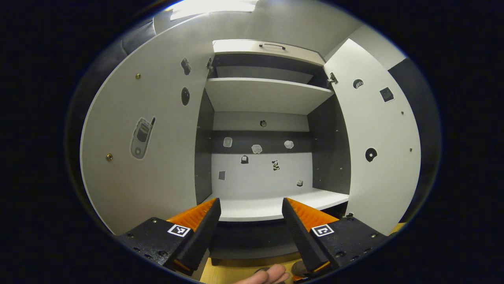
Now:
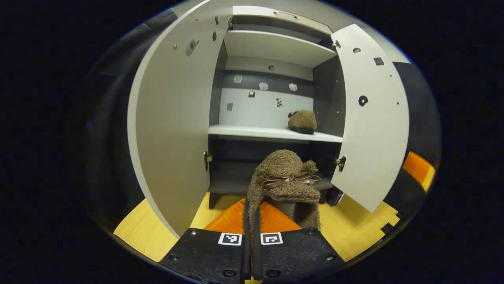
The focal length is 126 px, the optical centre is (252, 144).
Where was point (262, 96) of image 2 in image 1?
[256, 160]
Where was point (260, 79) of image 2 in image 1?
[252, 139]
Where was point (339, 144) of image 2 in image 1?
[345, 203]
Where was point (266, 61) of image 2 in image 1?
[256, 115]
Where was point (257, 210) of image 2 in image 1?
moved
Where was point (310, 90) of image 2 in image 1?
[308, 143]
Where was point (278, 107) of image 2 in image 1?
[275, 171]
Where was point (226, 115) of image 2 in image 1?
[219, 185]
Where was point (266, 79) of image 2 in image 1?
[258, 139]
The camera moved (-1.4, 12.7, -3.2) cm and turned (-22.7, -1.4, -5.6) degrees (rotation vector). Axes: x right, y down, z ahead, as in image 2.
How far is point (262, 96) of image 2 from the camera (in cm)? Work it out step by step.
In image 1: (256, 160)
Lens distortion: too large to triangulate
Estimated depth ≈ 57.3 cm
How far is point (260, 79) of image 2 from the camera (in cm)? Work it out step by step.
In image 1: (252, 139)
Lens distortion: too large to triangulate
Estimated depth ≈ 54.2 cm
